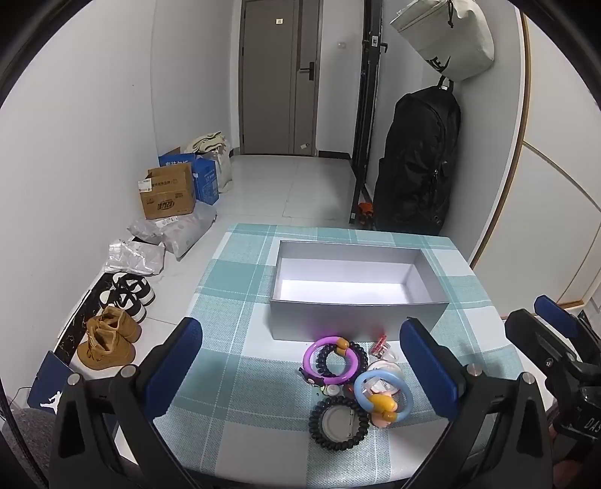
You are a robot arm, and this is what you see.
Query: What's the camera depth reading for pixel (223, 219)? Round it.
Result: About 126 cm.
Query: What's the camera depth reading for pixel (135, 94)? Round it.
Result: About 71 cm.
Query: What's the camera depth reading for the grey box at (357, 282)? Round it.
Result: About 31 cm.
